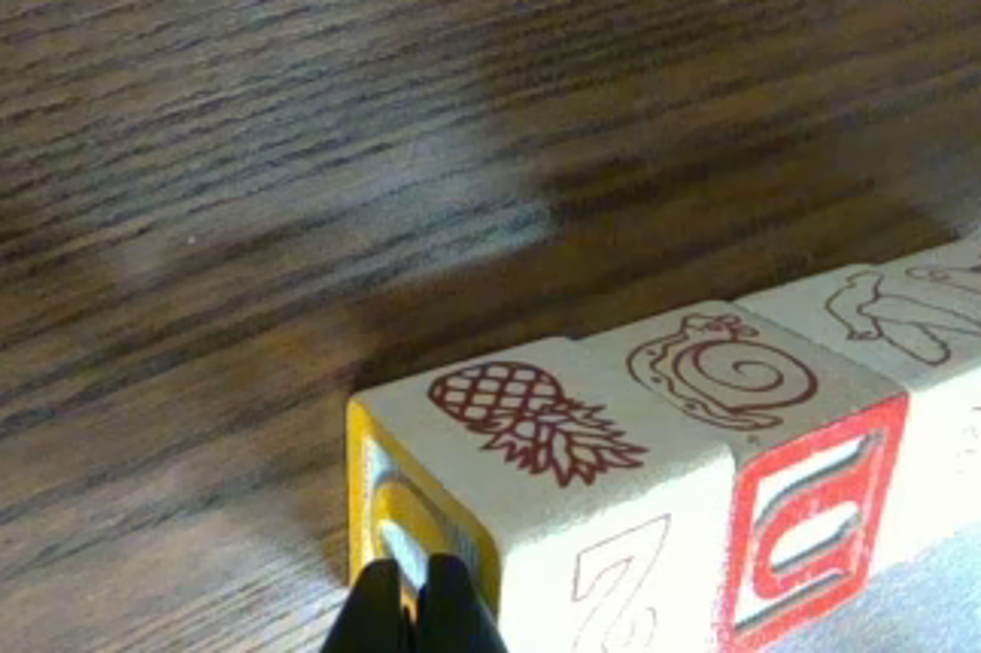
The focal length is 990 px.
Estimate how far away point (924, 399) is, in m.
0.112
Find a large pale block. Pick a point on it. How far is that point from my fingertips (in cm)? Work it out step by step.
Where the fingertips would meet: at (411, 609), depth ≈ 9.5 cm
Large pale block: at (766, 393), depth ≈ 10.9 cm
Ahead = object depth − fingertip depth = 10.9 − 9.5 = 1.4 cm
Right of the fingertips ≈ 3.9 cm
Down from the fingertips ≈ -1.9 cm
Distance = √(ahead² + right² + down²) = √(1.4² + 3.9² + (-1.9)²) = 4.6 cm
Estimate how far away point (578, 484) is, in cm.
9.1
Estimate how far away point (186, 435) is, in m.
0.103
